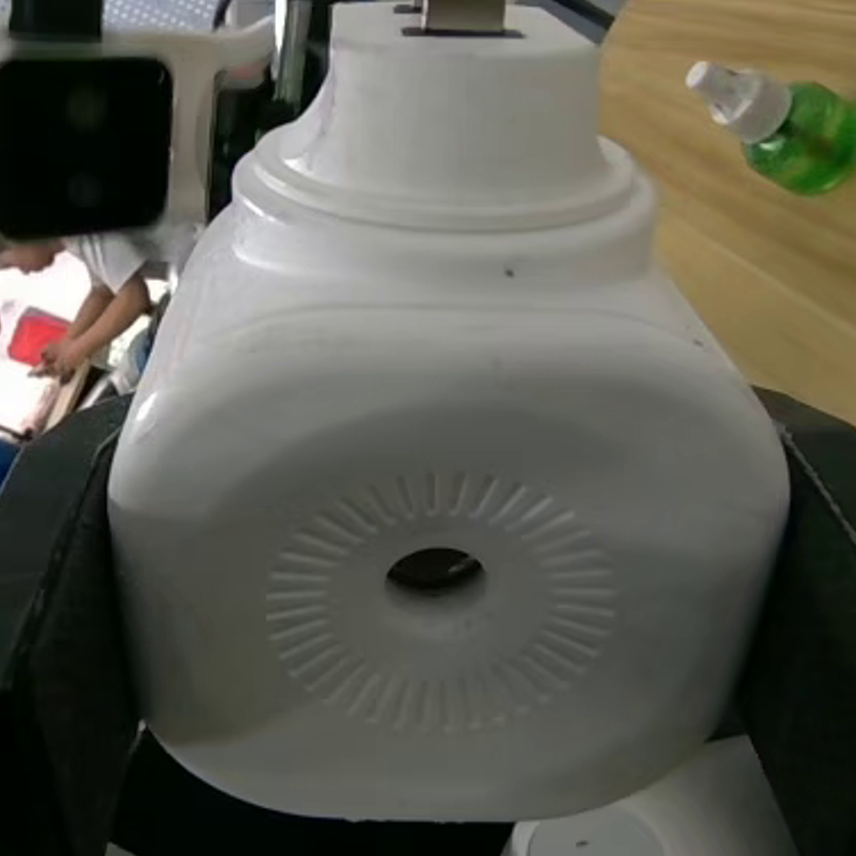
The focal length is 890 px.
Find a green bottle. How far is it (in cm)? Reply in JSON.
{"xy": [802, 133], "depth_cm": 37.0}
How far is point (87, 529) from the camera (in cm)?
7.0
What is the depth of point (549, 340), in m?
0.066
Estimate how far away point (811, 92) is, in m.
0.370
